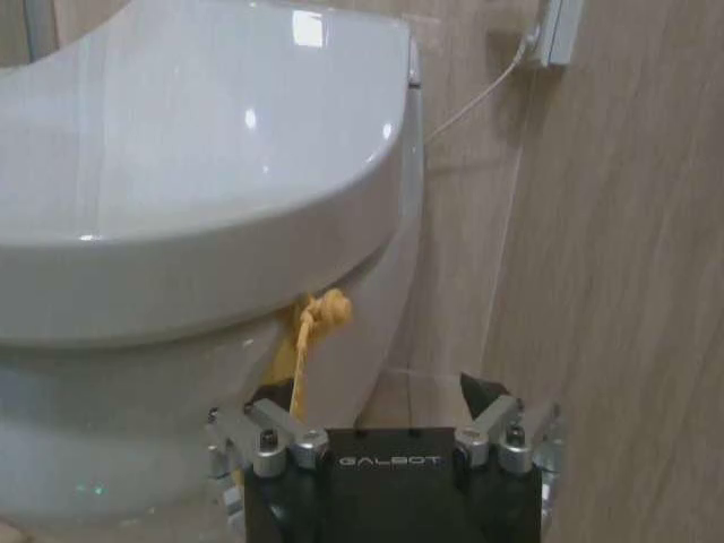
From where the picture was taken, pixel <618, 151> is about 45.1 cm away.
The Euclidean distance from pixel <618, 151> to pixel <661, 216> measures 10.6 cm.
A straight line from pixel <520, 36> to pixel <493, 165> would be 18.8 cm long.
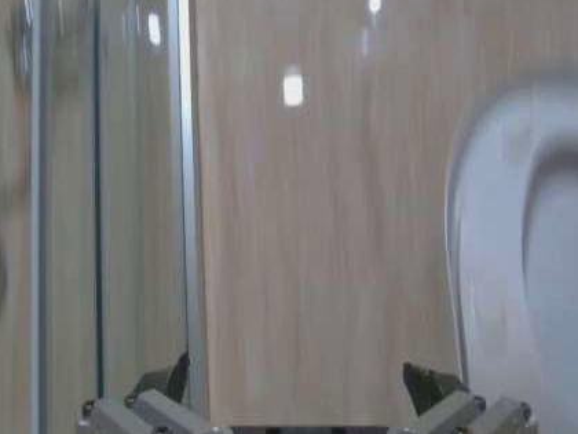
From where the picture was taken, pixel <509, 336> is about 47.4 cm away.
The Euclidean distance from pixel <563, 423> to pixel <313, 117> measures 37.4 cm.
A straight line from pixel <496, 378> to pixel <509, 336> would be 3.7 cm long.
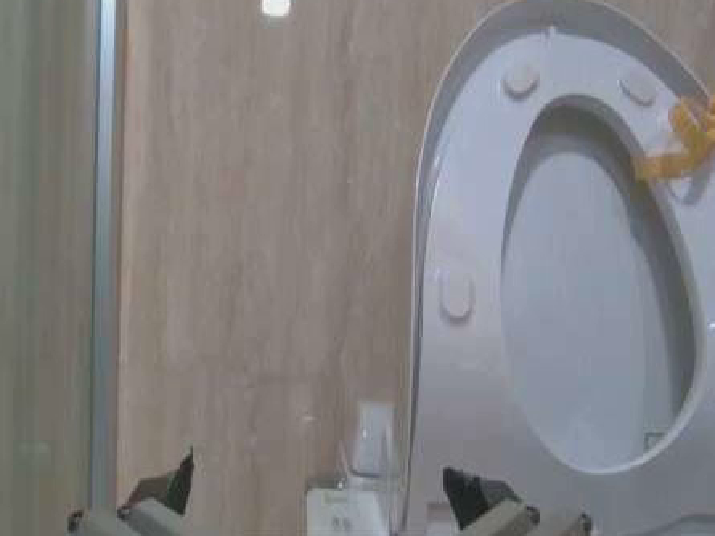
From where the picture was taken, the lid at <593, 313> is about 61.3 cm away.
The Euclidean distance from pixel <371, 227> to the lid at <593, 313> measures 33.3 cm.
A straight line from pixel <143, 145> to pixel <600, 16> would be 61.6 cm long.
